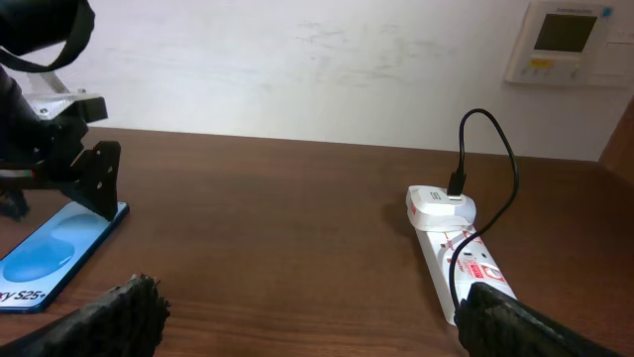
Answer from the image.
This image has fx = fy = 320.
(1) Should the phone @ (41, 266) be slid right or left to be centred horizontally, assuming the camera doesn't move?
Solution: right
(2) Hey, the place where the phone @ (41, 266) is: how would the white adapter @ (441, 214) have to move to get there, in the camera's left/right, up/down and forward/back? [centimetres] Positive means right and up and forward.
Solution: (-39.5, -4.3, -4.7)
